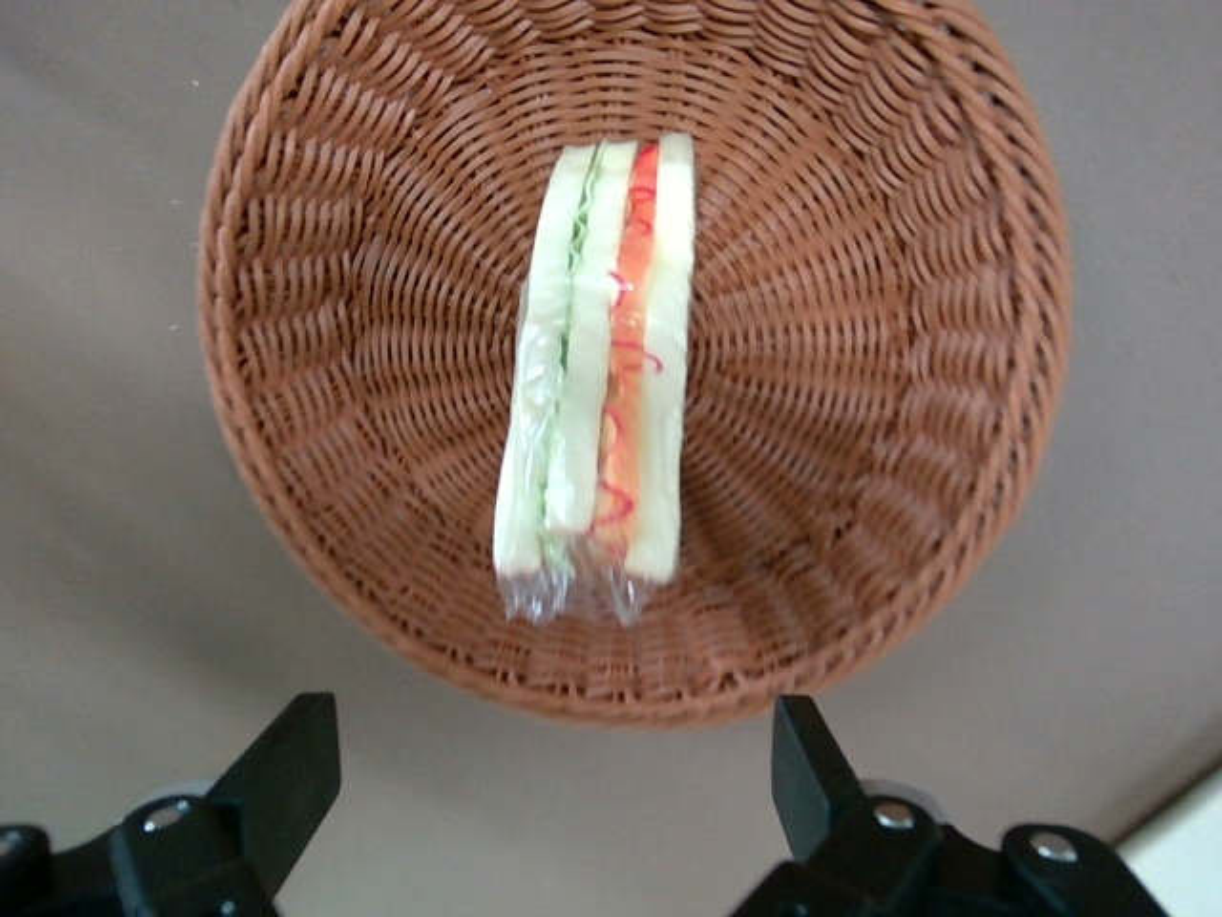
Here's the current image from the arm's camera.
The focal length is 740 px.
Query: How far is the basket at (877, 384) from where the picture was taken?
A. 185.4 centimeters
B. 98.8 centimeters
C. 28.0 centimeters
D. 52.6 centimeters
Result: C
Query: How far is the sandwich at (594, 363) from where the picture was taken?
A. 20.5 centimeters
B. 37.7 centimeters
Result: A
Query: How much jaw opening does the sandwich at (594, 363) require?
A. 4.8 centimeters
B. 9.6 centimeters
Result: A
